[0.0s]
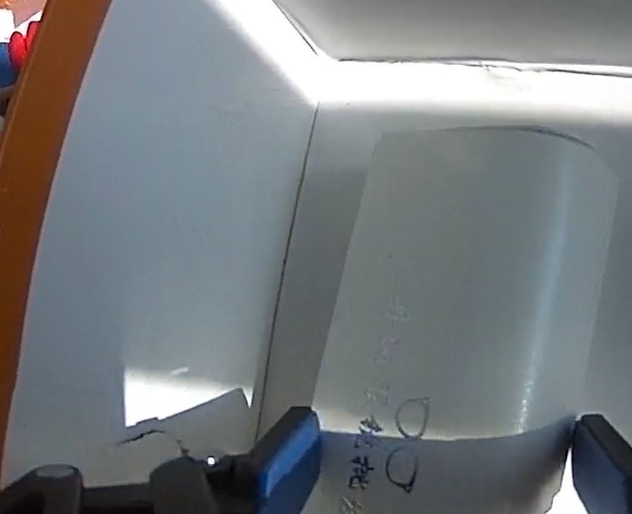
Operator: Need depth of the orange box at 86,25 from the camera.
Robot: Measured from the camera, the orange box at 86,25 is 14 cm away.
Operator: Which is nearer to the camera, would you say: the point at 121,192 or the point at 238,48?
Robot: Out of the point at 121,192 and the point at 238,48, closest to the camera is the point at 121,192.
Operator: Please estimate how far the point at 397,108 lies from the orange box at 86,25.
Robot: distance from the point at 397,108 to the orange box at 86,25 is roughly 10 cm
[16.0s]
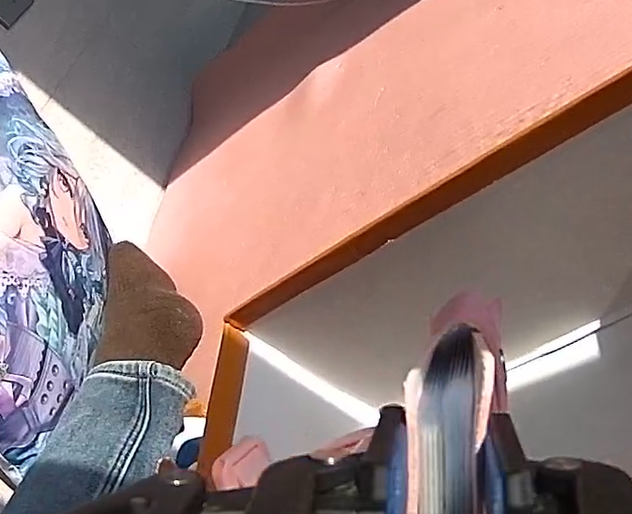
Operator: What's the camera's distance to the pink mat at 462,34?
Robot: From the lens, the pink mat at 462,34 is about 61 cm away.
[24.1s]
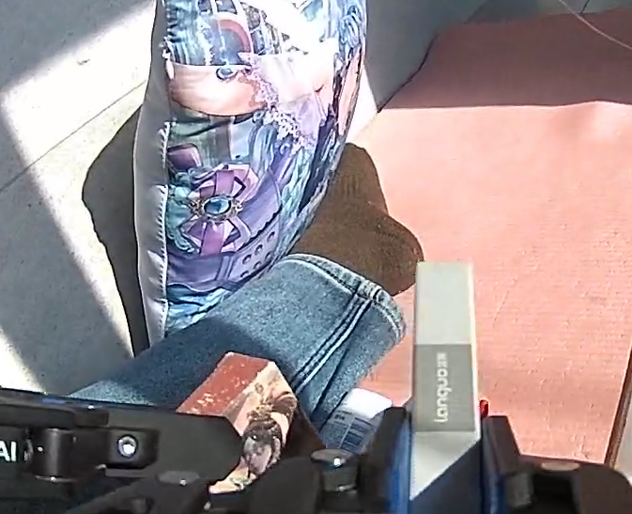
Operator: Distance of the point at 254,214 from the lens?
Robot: Seen from the camera, the point at 254,214 lies at a depth of 51 cm.
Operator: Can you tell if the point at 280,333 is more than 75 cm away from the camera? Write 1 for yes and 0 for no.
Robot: 0
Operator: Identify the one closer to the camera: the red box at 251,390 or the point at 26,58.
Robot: Weighing the red box at 251,390 against the point at 26,58 for camera distance, the nearer is the red box at 251,390.
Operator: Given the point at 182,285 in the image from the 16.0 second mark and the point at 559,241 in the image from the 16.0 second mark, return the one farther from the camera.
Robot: Of the point at 182,285 in the image from the 16.0 second mark and the point at 559,241 in the image from the 16.0 second mark, the one farther from the camera is the point at 182,285 in the image from the 16.0 second mark.
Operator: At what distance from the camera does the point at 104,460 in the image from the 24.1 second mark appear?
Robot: The distance from the camera to the point at 104,460 in the image from the 24.1 second mark is 15 cm.
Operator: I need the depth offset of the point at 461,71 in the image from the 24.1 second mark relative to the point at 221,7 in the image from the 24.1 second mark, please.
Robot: How much farther the point at 461,71 in the image from the 24.1 second mark is than the point at 221,7 in the image from the 24.1 second mark from the camera: 59 cm.
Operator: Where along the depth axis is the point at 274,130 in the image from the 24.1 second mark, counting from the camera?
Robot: Looking through the camera, the point at 274,130 in the image from the 24.1 second mark is about 48 cm away.
